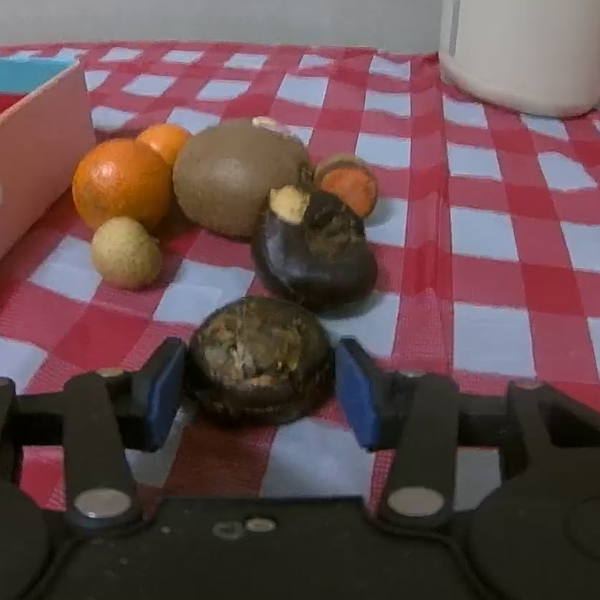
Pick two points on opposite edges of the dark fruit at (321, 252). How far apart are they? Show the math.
True size ≈ 4.5 cm
Endpoints: (257, 225), (376, 275)
Size in the image = √((376 - 257)² + (275 - 225)²) = 129 px
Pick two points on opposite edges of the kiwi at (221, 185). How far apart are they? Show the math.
True size ≈ 5.1 cm
Endpoints: (187, 217), (281, 132)
Size in the image = √((281 - 187)² + (217 - 132)²) = 127 px
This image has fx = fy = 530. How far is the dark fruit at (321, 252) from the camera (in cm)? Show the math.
Depth = focal length · true size / size in the image = 530 · 4.5 / 129 = 18.5 cm
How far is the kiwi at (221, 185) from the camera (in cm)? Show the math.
Depth = focal length · true size / size in the image = 530 · 5.1 / 127 = 21.3 cm
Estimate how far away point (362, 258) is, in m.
0.182
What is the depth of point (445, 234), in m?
0.220
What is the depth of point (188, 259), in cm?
21.2
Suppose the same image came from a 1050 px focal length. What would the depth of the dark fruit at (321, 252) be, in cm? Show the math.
Depth = focal length · true size / size in the image = 1050 · 4.5 / 129 = 36.6 cm
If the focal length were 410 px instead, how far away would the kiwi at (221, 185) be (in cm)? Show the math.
Depth = focal length · true size / size in the image = 410 · 5.1 / 127 = 16.5 cm
